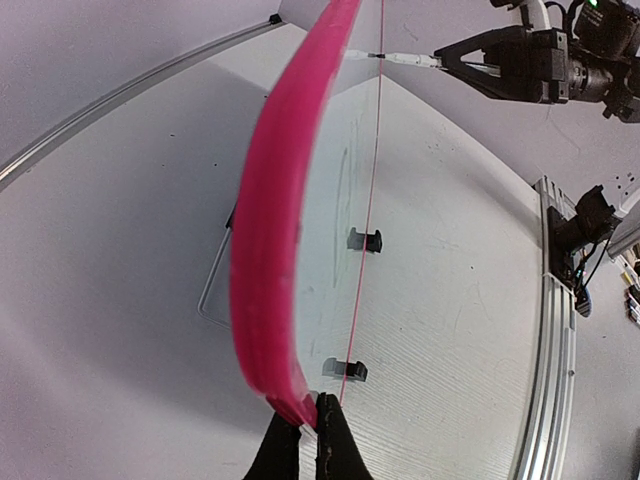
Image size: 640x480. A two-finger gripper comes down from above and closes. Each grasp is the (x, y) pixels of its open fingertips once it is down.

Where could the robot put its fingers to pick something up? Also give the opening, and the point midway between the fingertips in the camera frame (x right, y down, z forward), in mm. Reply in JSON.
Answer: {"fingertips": [[351, 389], [357, 355]], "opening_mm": 37, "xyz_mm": [43, 136, 315]}

